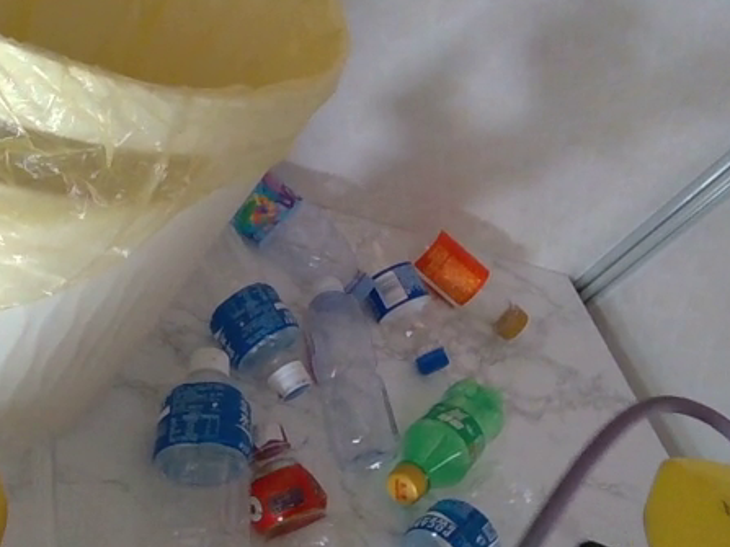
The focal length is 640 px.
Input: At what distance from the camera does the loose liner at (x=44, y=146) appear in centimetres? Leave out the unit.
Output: 18.8
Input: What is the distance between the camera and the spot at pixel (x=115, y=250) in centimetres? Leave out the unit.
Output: 22.0
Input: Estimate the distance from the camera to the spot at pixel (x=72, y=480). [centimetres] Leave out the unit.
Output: 39.5
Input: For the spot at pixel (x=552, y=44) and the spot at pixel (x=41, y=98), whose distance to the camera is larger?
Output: spot at pixel (x=552, y=44)
